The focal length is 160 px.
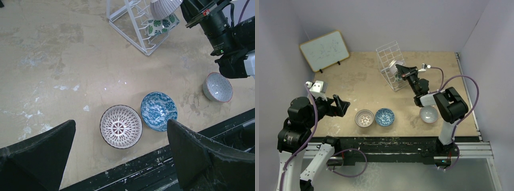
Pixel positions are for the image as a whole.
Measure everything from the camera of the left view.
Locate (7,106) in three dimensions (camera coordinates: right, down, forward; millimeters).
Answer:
(-315, 24, 394)

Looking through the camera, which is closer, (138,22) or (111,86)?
(111,86)

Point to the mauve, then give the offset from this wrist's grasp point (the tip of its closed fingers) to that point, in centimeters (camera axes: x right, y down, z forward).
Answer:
(121, 126), offset (-1.7, 6.1, 29.9)

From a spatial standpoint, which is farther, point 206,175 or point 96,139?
point 96,139

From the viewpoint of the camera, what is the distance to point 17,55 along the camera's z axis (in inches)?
17.45

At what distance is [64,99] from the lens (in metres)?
0.441

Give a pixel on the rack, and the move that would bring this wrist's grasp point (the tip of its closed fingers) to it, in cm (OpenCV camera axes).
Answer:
[137, 31], offset (3.5, -24.3, 36.7)

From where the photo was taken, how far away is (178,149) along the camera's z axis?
0.116 meters

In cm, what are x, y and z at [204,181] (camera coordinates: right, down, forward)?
(3.8, 4.3, 7.7)

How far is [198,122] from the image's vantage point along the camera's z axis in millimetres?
549

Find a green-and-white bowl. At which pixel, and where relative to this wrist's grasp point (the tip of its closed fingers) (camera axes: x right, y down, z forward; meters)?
(161, 24), offset (0.109, -0.251, 0.336)

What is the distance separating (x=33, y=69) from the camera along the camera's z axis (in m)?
0.444

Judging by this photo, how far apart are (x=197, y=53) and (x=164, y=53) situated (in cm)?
16.6

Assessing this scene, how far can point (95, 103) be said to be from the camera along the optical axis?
0.463 m

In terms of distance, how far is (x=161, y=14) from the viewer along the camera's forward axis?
0.406 meters

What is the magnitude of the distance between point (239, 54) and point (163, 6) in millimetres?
226

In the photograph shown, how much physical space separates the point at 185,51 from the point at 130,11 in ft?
0.975

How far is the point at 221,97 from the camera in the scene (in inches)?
22.40

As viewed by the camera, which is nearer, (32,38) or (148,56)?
(32,38)

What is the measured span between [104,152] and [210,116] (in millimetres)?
405
